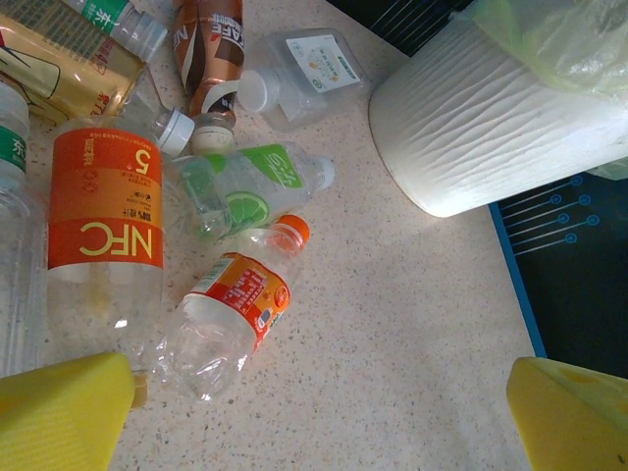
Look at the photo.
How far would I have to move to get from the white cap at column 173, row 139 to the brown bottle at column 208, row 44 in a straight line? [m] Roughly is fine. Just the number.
0.09
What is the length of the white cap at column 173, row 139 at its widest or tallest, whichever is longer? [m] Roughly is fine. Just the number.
0.03
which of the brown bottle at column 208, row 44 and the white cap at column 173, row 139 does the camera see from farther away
brown bottle
